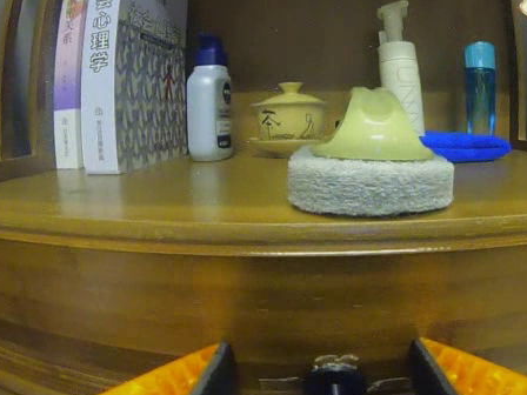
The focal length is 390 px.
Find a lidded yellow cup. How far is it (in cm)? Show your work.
Pixel: (289, 115)
Opposite edges: (254, 117), (325, 121)
Apparent span = √((325 - 254)² + (121 - 117)²) = 71 px
Physical span ≈ 6.7 cm
Depth = focal length · physical span / apparent span = 390 · 6.7 / 71 = 36.8 cm
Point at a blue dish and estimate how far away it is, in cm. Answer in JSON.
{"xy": [465, 147], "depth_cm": 32.9}
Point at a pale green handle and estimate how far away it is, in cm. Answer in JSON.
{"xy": [372, 131], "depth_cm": 15.9}
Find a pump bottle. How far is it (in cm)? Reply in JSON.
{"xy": [399, 68], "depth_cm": 38.7}
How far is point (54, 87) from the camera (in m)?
0.295
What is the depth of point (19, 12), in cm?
22.2
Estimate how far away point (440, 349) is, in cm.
12.9
